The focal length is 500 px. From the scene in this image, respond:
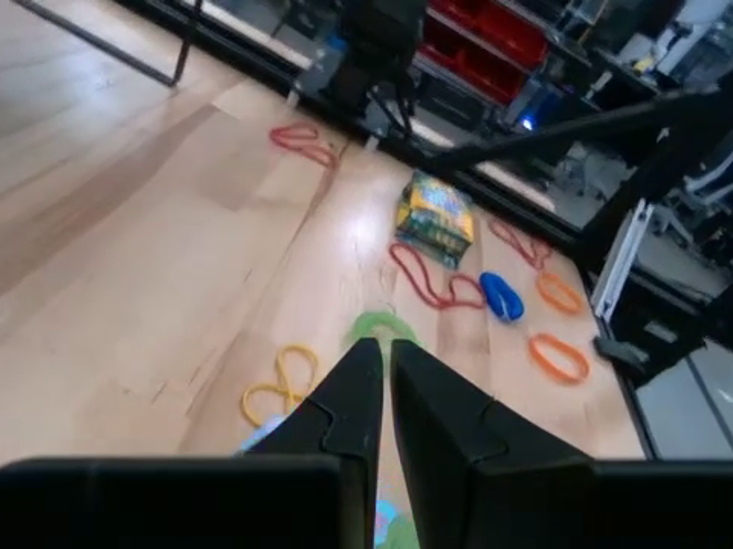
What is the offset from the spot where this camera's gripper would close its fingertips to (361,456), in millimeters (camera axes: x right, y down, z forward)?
(-6, 2, -50)

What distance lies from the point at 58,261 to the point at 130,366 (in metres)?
0.08

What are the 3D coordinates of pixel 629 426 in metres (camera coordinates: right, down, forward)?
(0.225, 0.130, 0.429)

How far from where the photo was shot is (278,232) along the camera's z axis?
38.6 cm

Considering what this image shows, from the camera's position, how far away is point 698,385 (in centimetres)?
272.7

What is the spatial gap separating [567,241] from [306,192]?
0.37 meters

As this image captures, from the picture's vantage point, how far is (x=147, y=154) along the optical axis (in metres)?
0.38

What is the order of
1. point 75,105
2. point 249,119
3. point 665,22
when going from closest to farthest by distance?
point 75,105
point 249,119
point 665,22

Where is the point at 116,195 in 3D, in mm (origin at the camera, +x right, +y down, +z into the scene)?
(-169, -53, 326)

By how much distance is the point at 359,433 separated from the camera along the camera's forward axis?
6.5 cm

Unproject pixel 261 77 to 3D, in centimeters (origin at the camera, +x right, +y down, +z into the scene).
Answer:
(-12.5, -23.6, 58.5)

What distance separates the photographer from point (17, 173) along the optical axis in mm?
297

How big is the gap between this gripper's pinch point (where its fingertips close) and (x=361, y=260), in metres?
0.31

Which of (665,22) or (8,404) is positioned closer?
(8,404)

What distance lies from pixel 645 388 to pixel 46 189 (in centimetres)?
54.0

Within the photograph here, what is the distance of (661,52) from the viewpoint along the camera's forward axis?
350.4cm

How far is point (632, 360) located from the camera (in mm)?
509

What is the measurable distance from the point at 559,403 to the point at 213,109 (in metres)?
0.41

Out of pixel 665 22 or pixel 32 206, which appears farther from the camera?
pixel 665 22

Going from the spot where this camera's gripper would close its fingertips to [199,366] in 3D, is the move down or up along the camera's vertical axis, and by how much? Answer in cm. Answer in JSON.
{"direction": "down", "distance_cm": 3.0}

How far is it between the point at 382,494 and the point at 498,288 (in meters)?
0.26

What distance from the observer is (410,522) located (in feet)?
0.73

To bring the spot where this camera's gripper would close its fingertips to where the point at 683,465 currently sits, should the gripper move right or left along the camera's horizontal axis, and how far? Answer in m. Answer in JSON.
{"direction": "right", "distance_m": 0.018}

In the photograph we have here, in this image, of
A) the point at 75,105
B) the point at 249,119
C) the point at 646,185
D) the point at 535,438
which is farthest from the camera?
the point at 646,185

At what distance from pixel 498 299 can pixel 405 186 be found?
0.17 meters

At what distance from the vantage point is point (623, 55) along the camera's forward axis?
3622 mm

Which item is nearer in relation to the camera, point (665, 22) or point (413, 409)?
point (413, 409)
